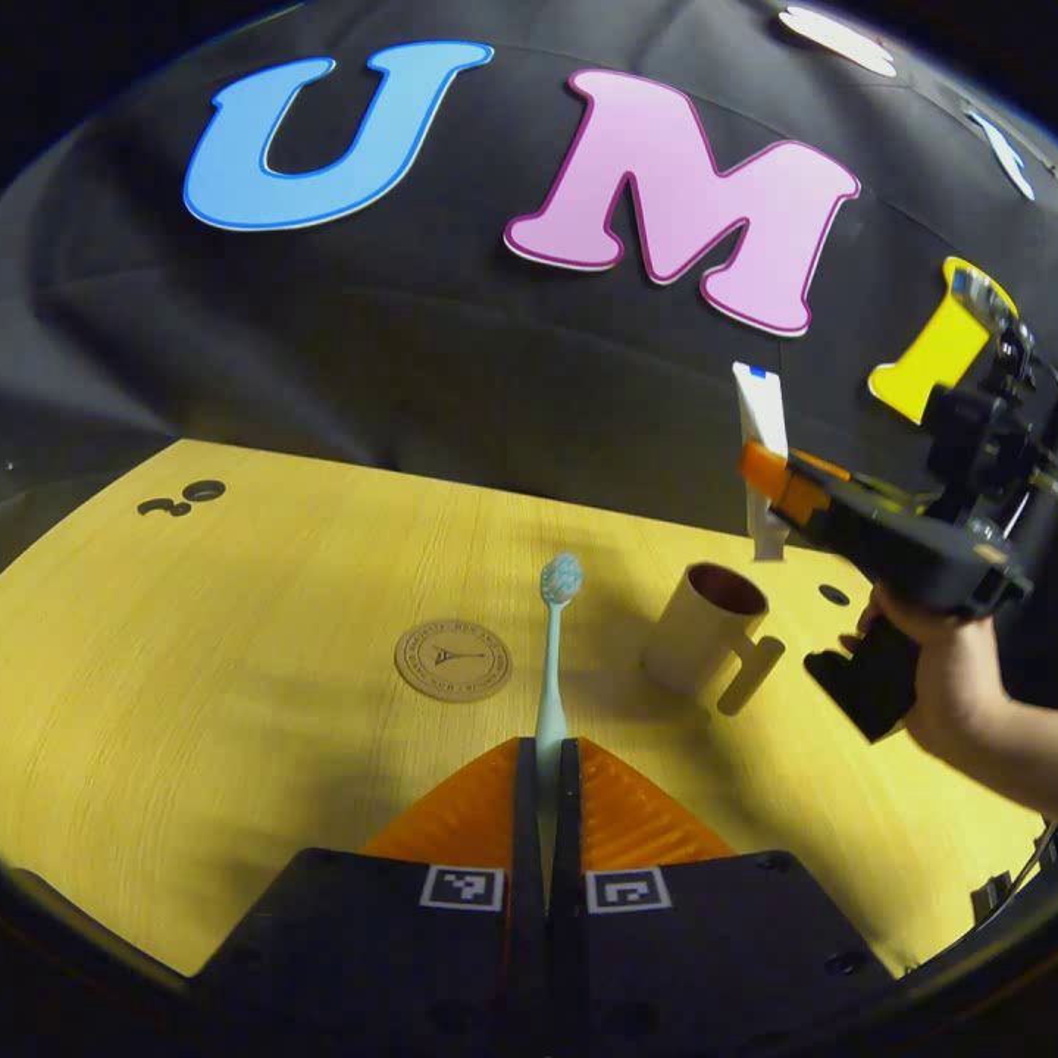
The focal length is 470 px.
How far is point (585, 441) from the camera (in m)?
0.554
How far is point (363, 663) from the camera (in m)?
0.304
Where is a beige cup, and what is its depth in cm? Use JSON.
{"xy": [704, 629], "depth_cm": 31.6}
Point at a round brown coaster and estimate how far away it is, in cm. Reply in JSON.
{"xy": [453, 660], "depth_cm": 32.8}
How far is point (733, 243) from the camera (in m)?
0.392
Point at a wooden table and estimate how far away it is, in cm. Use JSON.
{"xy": [202, 676], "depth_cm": 24.2}
